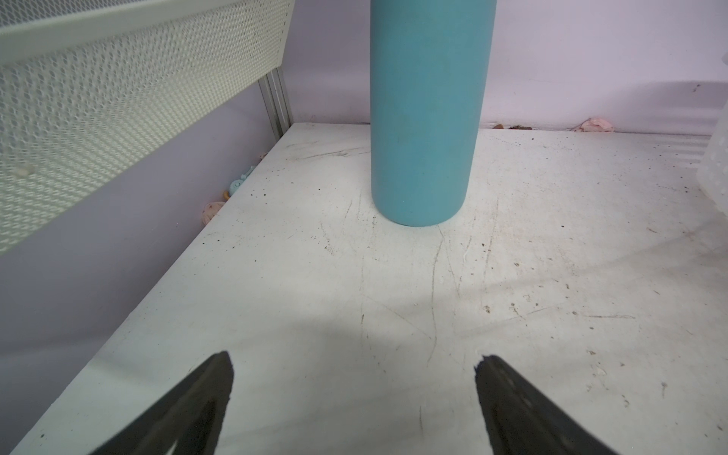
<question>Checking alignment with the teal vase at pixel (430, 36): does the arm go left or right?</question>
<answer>right</answer>
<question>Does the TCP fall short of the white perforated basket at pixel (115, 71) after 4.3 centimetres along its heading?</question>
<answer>yep</answer>
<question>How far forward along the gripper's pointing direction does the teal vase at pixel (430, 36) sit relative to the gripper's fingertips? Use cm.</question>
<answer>12.5</answer>
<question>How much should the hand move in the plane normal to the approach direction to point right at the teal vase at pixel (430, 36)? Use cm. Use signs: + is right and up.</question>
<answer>(4.5, 11.3)</answer>
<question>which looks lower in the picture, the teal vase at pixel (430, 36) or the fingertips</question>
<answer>the fingertips</answer>
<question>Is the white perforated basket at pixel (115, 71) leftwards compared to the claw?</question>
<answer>yep</answer>
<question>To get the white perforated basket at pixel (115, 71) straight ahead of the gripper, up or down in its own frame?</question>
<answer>up</answer>
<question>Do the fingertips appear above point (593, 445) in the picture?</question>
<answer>yep</answer>
